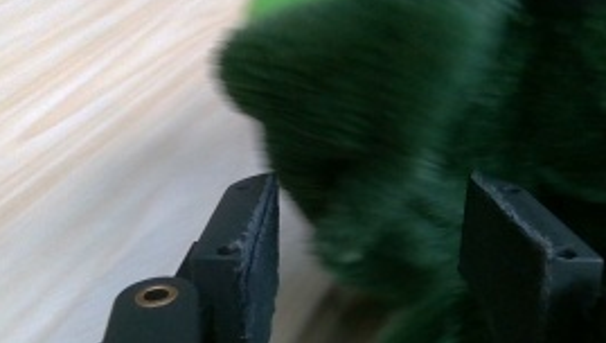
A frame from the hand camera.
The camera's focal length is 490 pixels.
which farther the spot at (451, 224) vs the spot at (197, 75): the spot at (197, 75)
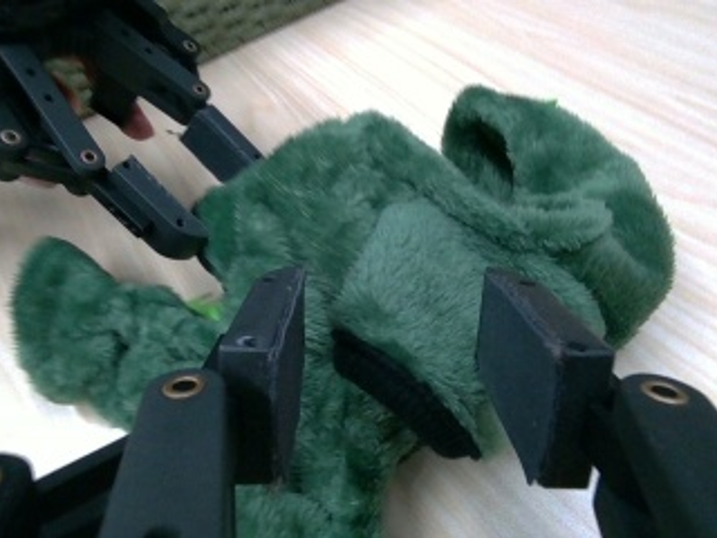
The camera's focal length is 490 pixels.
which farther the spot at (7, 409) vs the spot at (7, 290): the spot at (7, 290)
